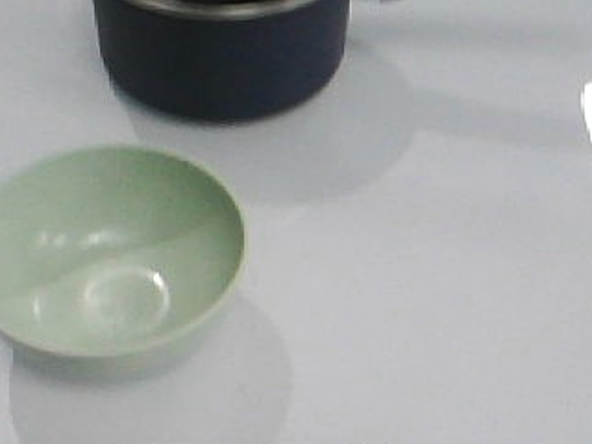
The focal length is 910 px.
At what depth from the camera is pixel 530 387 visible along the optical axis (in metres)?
0.462

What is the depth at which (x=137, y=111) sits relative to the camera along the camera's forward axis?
23.34 inches

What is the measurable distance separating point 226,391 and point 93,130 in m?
0.216

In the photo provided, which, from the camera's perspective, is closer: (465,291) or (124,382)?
(124,382)

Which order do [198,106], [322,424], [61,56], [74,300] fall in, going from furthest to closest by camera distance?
[61,56] → [198,106] → [74,300] → [322,424]

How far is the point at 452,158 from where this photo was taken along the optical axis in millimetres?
572

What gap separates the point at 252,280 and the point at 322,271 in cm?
4.0

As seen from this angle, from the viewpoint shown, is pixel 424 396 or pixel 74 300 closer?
pixel 424 396

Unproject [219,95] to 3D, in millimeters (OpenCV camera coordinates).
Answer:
(-46, -76, 552)

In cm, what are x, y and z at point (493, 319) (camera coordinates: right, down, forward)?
(10.4, 5.2, 49.0)

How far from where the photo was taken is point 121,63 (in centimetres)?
56.9

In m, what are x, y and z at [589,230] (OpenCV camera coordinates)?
(0.166, 0.005, 0.535)

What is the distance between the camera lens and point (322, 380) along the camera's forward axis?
1.518 ft

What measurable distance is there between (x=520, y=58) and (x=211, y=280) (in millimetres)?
289

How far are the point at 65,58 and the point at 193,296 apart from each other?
23.8 cm

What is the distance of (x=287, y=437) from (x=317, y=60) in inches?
9.51

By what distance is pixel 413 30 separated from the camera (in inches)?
25.89

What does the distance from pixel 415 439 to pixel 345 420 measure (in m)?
0.035

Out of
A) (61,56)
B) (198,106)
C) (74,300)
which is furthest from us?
(61,56)

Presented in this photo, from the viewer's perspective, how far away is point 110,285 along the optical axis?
0.500 metres

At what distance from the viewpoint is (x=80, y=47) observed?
0.641 m

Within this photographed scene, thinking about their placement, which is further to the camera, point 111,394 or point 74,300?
point 74,300

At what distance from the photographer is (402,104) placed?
604 mm
